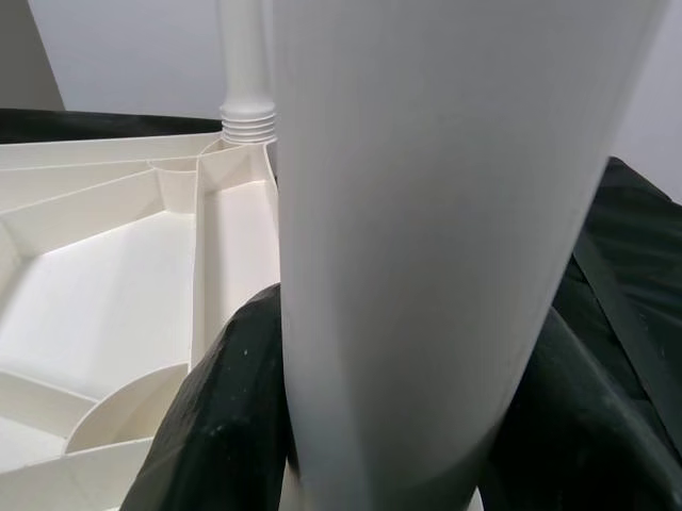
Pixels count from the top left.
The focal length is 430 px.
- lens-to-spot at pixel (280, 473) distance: 0.064 metres
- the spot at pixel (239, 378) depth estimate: 0.059 metres
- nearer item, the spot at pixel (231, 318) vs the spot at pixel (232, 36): the spot at pixel (231, 318)
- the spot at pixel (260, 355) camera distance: 0.062 metres
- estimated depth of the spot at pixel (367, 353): 0.053 metres
